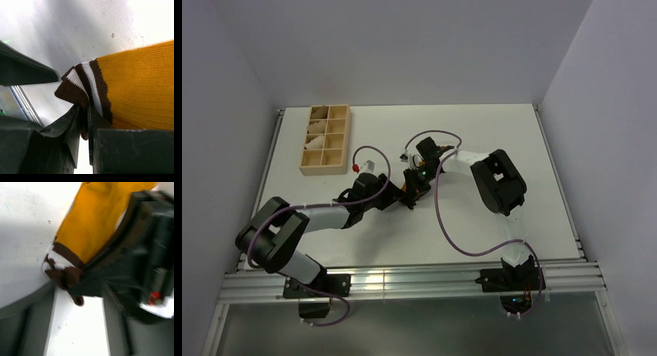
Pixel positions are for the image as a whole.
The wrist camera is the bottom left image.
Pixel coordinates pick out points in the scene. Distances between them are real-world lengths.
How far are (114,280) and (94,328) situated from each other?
0.417ft

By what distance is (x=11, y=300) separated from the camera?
0.486 ft

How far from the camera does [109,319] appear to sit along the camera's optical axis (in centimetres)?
10.8

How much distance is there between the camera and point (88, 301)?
231mm

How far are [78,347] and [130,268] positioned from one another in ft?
0.50

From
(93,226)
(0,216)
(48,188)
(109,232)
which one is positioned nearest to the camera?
(0,216)

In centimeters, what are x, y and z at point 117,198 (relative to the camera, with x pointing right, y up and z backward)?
(4.2, 9.7, -21.9)

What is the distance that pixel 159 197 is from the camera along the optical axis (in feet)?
0.44

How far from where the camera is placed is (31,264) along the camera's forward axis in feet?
0.51

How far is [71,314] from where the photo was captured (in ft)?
0.69

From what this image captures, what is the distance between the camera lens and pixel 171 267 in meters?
0.13

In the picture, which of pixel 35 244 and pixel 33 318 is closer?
pixel 33 318

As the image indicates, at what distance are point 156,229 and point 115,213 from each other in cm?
11.5

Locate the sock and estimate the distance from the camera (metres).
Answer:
(97, 211), 0.197 metres

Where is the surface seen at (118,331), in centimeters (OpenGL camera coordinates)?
(1.6, -3.1, -8.1)

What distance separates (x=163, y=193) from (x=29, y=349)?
15.4 cm

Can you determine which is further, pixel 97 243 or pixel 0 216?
pixel 97 243

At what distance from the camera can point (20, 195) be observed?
13.3cm
